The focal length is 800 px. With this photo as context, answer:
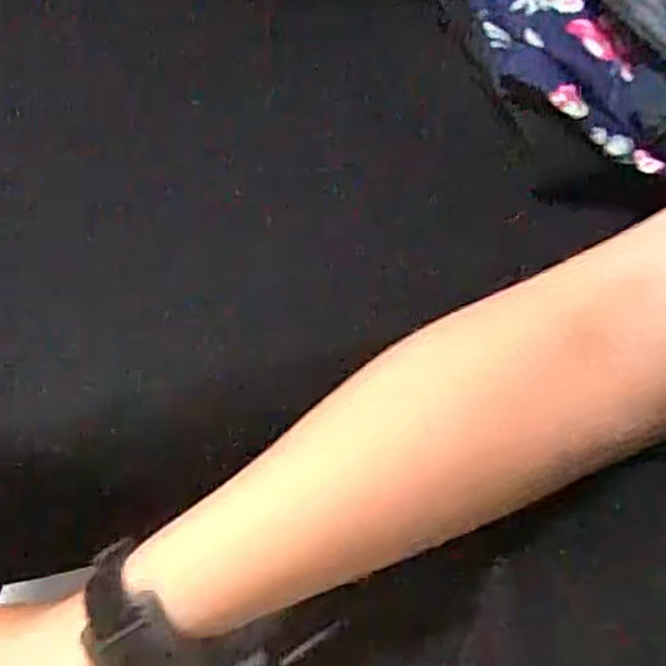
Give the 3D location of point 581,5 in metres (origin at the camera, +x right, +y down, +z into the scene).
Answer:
(0.146, -0.197, 0.485)

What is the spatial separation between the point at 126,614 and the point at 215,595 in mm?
37

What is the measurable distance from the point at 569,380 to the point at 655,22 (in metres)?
0.206

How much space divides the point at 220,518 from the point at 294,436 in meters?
0.047

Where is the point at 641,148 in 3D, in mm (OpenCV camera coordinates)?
(165, -103, 456)

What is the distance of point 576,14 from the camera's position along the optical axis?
483 millimetres

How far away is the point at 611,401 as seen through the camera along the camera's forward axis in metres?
0.327

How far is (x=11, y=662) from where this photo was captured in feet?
1.095

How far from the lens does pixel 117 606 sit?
1.091 ft

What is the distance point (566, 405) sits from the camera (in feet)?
1.082

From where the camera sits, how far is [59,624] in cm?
34.2

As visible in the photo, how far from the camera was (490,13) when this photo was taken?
1.660ft

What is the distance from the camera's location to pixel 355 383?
0.352m

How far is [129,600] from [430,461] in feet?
0.442

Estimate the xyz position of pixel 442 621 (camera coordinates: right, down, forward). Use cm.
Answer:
(4.9, 13.5, 41.2)

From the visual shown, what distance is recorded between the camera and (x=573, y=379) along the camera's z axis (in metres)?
0.329
